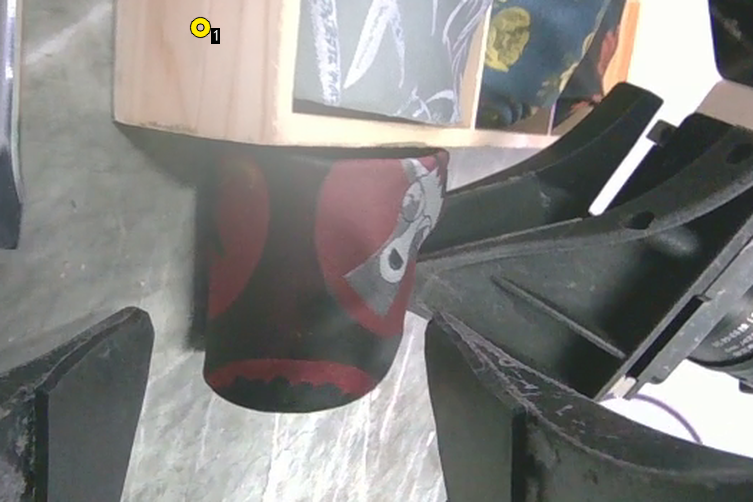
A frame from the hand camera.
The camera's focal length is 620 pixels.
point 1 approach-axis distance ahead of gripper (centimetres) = 3.8
